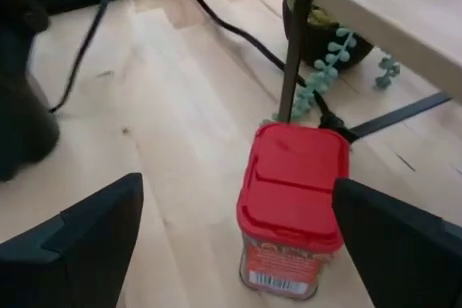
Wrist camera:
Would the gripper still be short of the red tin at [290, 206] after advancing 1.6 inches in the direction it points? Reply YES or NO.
NO
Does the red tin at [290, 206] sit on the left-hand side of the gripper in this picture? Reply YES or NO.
NO
